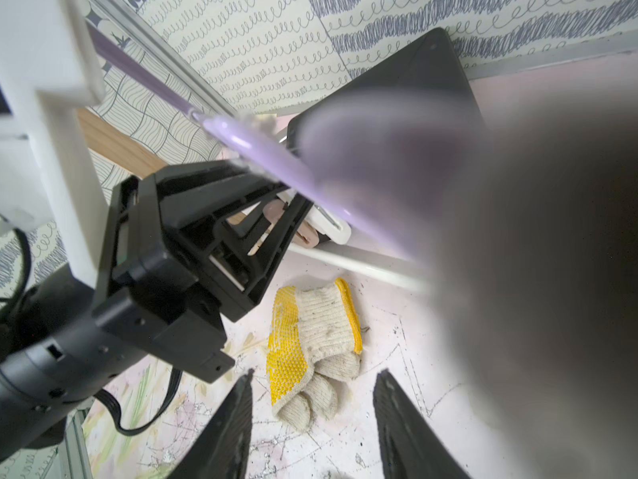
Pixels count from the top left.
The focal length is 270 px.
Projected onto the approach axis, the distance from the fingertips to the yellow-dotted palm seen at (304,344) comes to 14.9 cm.
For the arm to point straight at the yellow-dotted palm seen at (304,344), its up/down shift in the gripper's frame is 14.4 cm down.
